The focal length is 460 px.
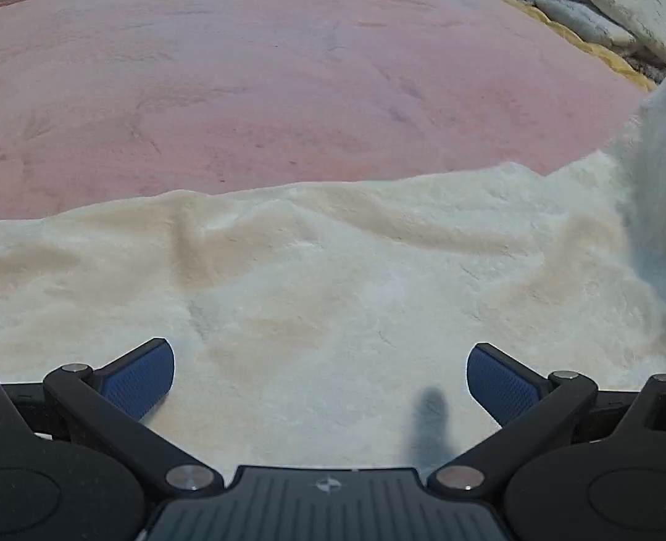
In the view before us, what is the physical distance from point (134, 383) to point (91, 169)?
0.182m

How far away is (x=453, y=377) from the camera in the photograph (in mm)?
184

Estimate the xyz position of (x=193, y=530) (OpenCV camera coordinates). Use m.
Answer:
(-0.018, 0.035, 0.053)

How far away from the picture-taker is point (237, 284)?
197mm

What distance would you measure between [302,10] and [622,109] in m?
0.399

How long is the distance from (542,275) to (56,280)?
0.240 m

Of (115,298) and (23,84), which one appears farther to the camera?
(23,84)

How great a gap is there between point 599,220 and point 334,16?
376 mm

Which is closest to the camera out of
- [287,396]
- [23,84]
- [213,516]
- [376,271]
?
[213,516]

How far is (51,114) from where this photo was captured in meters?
0.279

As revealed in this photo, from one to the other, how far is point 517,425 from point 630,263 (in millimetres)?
226

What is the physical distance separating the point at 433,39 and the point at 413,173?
284 mm

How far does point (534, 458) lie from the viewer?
0.070 m

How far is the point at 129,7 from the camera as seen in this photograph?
449mm

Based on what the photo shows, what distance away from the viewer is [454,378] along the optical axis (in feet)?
0.601

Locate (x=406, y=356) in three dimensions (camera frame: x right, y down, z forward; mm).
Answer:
(30, 35, 187)

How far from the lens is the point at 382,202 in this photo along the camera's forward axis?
0.812 feet

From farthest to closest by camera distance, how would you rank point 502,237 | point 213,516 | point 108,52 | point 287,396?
point 108,52, point 502,237, point 287,396, point 213,516

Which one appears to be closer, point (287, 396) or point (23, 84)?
point (287, 396)

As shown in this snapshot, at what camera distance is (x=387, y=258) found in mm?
223

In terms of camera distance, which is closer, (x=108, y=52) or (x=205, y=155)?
(x=205, y=155)

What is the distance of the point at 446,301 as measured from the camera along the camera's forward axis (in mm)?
210

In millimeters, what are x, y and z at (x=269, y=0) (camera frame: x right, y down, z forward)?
(-78, -331, 498)
